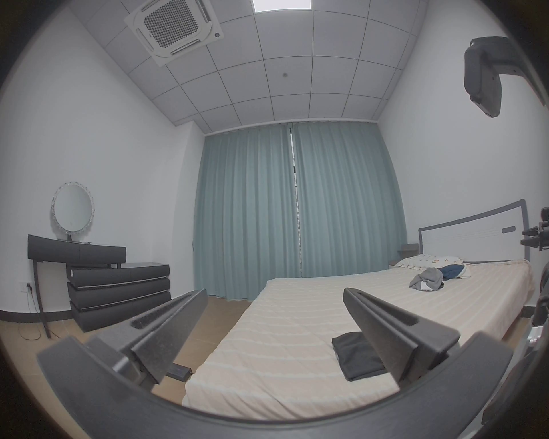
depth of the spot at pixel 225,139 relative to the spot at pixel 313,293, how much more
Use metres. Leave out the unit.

1.47

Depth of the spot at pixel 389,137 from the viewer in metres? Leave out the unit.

1.90

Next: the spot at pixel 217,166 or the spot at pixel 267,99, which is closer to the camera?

spot at pixel 267,99

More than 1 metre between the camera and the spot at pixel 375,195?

Yes

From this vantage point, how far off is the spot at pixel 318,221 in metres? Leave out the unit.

1.97

